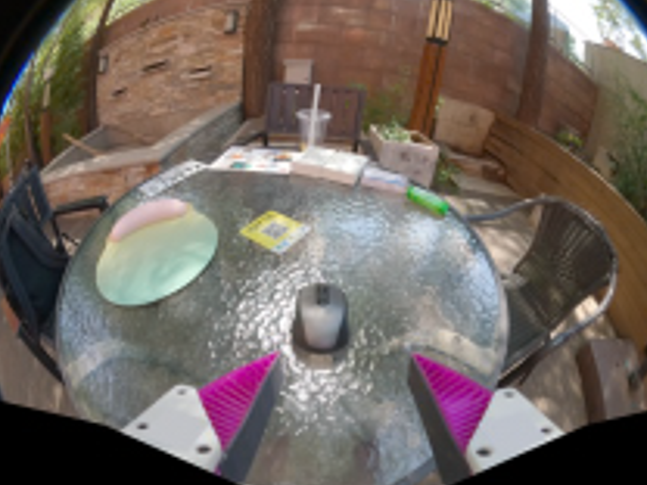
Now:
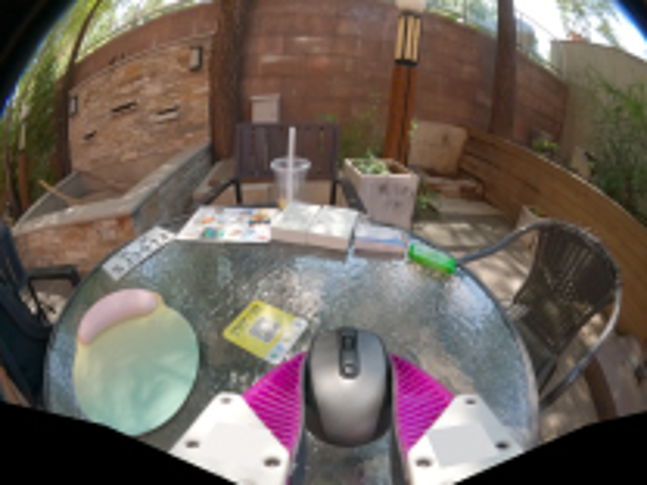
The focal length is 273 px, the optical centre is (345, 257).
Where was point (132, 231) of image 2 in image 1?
hidden
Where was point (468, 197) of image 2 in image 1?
[489, 178]
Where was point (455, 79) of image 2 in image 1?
[487, 63]
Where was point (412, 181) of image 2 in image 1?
[432, 152]
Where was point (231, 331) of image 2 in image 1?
[247, 230]
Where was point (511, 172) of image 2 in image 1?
[533, 159]
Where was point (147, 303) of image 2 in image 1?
[180, 208]
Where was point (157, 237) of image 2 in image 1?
[191, 167]
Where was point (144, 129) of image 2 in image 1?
[175, 86]
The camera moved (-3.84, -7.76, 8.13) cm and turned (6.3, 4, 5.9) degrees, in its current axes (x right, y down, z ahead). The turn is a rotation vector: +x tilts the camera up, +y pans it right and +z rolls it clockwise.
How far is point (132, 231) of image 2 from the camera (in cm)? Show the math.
Same point in image 1: hidden, so can't triangulate
Depth by eye ≈ 129.4 cm
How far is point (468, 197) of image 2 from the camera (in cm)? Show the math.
Same point in image 1: (489, 178)
Lens distortion: too large to triangulate
Depth by eye ≈ 310.2 cm
